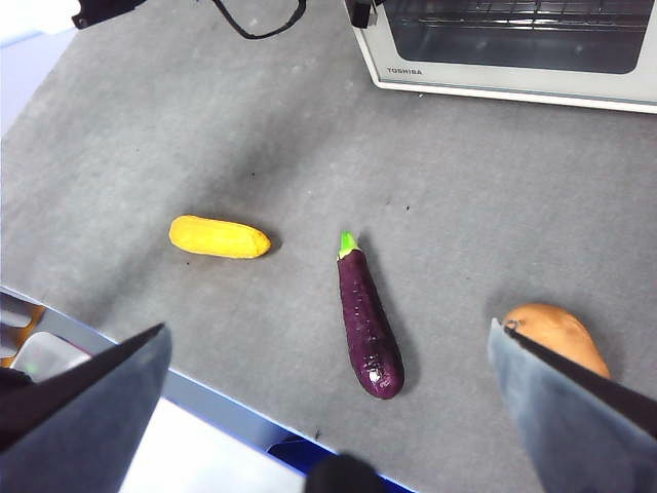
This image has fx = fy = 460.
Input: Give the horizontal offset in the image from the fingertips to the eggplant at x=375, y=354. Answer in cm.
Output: Right 3.5 cm.
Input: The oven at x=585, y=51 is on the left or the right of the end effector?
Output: Right.
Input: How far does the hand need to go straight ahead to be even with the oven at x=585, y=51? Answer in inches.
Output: 12.6 in.
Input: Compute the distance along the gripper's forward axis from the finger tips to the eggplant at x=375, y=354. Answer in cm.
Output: 23.0 cm.
